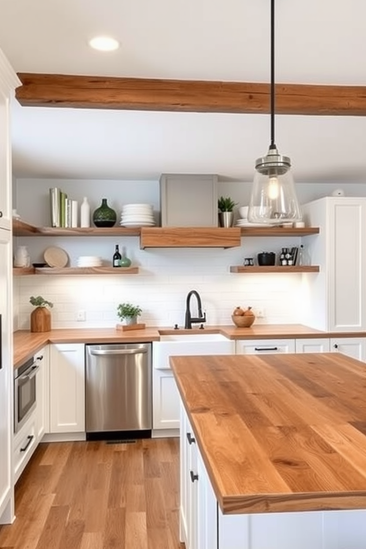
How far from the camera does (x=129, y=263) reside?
4398mm

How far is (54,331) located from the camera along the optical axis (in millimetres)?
4262

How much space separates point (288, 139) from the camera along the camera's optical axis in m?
3.39

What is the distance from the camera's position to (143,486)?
3.06 metres

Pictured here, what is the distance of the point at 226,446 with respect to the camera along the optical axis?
122cm

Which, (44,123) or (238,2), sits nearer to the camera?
(238,2)

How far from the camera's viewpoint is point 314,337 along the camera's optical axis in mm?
4025

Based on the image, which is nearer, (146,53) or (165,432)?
(146,53)

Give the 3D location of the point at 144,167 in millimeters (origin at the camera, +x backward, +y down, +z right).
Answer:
(-4068, -946, -340)

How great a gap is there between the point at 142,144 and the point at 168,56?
47.8 inches

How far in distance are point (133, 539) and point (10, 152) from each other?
221cm

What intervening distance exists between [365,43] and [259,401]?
1.67 metres

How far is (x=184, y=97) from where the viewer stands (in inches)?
98.7

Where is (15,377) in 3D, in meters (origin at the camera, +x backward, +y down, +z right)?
(-2.92, 0.65, -1.06)

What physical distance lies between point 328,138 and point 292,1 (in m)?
1.76

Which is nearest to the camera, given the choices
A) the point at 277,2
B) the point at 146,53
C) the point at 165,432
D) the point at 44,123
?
the point at 277,2

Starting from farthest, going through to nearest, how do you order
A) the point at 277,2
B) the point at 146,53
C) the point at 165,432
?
1. the point at 165,432
2. the point at 146,53
3. the point at 277,2

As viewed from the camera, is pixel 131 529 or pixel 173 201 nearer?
pixel 131 529

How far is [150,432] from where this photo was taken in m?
4.00

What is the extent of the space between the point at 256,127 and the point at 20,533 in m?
2.84

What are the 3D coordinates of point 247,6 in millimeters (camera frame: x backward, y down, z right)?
(-1805, -1060, 256)

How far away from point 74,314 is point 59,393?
2.87 ft

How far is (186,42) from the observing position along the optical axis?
209 cm
